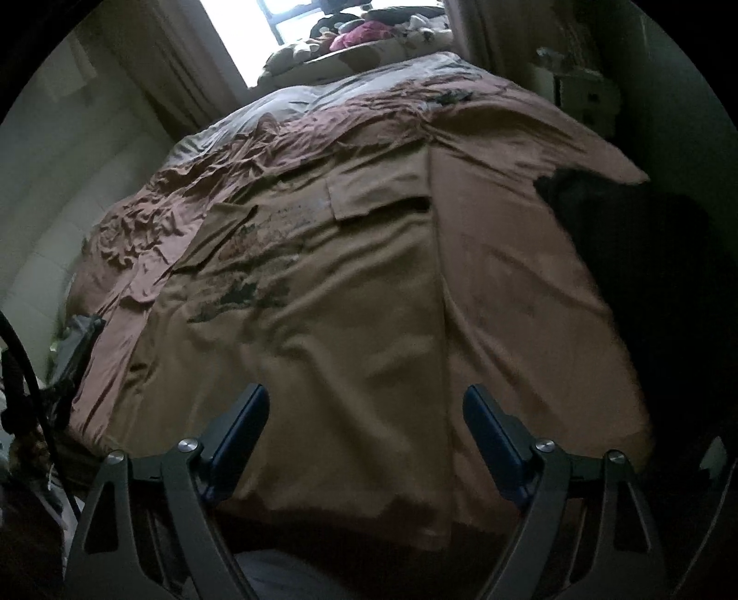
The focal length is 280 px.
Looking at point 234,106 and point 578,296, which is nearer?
point 578,296

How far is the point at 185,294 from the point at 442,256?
43.2 centimetres

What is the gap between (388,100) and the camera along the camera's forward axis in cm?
65.5

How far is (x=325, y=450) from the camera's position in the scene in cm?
23.1

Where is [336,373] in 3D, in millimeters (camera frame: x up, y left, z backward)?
(-59, 32, -269)

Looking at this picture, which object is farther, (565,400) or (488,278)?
(488,278)

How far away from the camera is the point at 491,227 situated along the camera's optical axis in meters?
0.316

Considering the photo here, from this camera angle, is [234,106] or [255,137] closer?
[255,137]

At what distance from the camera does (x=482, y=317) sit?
0.257 meters

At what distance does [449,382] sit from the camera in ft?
0.762

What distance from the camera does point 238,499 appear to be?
0.231 metres

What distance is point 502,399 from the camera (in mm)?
211

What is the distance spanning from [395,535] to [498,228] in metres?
0.327

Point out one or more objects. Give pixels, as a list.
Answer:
- white nightstand (586, 96)
- window sill (356, 57)
- black garment (623, 221)

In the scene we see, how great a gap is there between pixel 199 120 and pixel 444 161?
1772 mm

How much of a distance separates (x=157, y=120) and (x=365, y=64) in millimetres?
1368

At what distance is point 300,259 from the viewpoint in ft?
1.263

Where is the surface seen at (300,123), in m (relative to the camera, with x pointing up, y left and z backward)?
(0.567, 0.217, -0.749)
